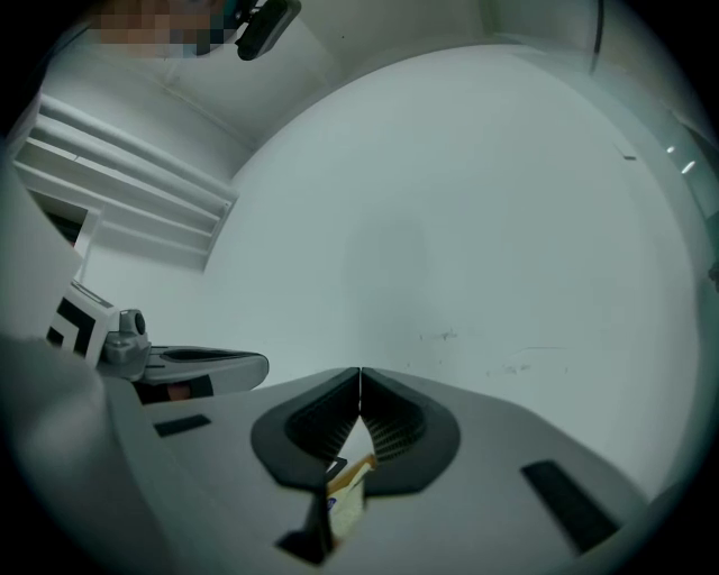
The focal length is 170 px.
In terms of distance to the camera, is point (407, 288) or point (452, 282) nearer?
point (452, 282)

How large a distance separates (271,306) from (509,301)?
1.965 feet

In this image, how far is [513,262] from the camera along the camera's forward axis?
23.8 cm

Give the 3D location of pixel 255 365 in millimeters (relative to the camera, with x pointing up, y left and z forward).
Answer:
(-71, 94, 129)

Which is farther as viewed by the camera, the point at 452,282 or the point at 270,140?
the point at 270,140

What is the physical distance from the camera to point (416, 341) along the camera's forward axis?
298 millimetres

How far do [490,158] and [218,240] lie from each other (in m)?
1.38

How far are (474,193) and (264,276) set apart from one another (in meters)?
0.64

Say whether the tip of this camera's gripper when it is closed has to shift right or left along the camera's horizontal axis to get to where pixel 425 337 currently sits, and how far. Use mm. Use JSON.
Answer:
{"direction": "right", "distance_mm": 124}

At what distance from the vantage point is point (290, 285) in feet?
1.55

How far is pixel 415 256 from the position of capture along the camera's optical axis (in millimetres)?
324

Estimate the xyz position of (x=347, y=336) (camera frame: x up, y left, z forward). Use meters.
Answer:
(-0.111, 0.030, 0.364)

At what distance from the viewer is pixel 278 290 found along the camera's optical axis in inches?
19.49

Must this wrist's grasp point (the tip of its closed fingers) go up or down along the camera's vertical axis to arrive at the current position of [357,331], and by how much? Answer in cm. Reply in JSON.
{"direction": "down", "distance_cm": 4.5}

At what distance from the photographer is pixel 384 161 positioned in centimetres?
39.7

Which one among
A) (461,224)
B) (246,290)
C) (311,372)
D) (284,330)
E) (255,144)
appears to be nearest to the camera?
(461,224)

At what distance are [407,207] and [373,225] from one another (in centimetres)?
8.6

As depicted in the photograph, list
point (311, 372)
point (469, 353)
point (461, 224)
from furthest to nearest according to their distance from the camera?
point (311, 372), point (461, 224), point (469, 353)

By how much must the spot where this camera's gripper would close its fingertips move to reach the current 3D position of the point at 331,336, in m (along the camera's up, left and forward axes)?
(-0.064, 0.061, 0.275)

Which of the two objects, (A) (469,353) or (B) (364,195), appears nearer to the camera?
(A) (469,353)

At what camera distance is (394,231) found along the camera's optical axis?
0.35 metres

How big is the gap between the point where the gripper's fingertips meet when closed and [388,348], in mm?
233

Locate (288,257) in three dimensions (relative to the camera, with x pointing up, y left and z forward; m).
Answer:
(0.087, 0.226, 0.497)

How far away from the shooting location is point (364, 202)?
401 millimetres

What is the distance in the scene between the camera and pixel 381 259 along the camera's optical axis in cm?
35.6

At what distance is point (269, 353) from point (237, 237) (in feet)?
2.04

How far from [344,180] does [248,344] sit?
63.9cm
